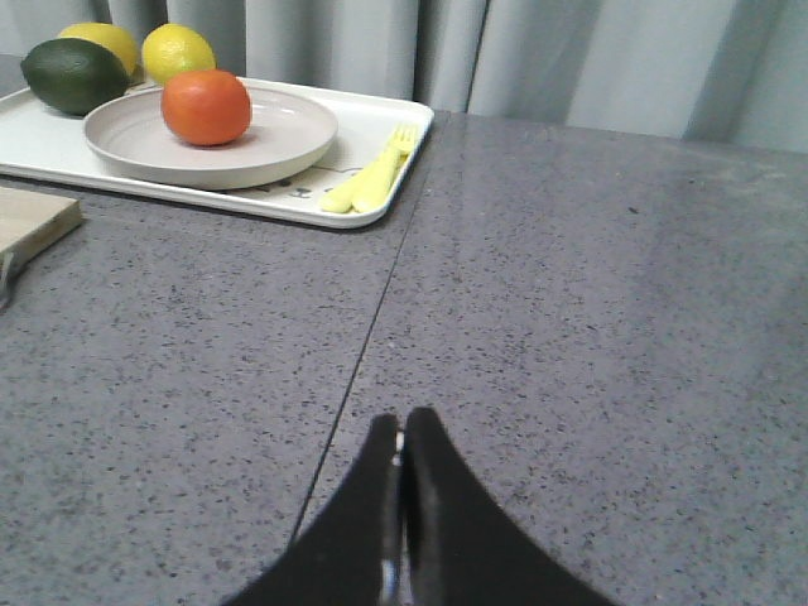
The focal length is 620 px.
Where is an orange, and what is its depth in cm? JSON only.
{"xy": [206, 106], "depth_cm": 49.0}
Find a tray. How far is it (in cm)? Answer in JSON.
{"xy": [43, 145], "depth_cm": 51.0}
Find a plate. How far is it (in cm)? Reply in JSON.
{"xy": [291, 133], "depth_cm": 55.9}
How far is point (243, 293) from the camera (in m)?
0.358
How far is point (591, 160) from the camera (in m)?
0.573
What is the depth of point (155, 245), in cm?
39.7
